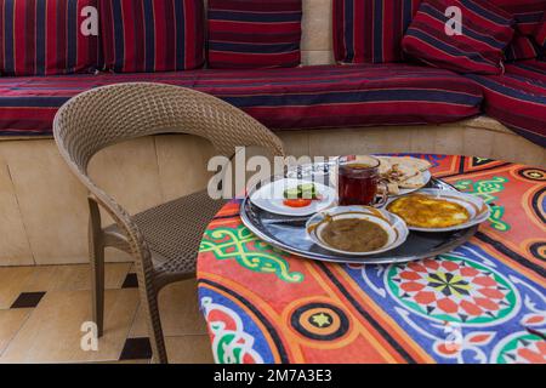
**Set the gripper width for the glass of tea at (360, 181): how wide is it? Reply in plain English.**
The glass of tea at (360, 181) measures 8 centimeters across.

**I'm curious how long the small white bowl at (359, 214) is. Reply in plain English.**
Based on the photo, the length of the small white bowl at (359, 214) is estimated at 17 centimeters.

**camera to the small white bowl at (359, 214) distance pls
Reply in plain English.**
The distance from the camera to the small white bowl at (359, 214) is 128 centimeters.

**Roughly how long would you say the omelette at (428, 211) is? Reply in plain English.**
The physical length of the omelette at (428, 211) comes to roughly 14 centimeters.

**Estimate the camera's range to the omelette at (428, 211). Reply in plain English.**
From where the picture was taken, the omelette at (428, 211) is about 130 centimeters away.

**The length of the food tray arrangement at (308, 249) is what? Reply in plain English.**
At full length, the food tray arrangement at (308, 249) measures close to 37 centimeters.

